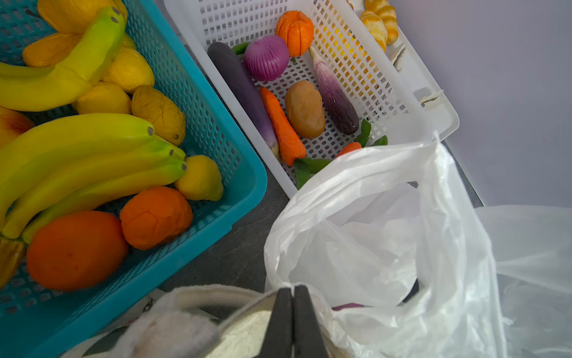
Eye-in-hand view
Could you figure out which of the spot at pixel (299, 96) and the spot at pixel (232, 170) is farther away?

The spot at pixel (299, 96).

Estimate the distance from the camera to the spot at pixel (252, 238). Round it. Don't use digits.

Thirty-one centimetres.

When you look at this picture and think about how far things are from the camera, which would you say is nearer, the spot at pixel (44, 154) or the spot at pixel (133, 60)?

The spot at pixel (44, 154).

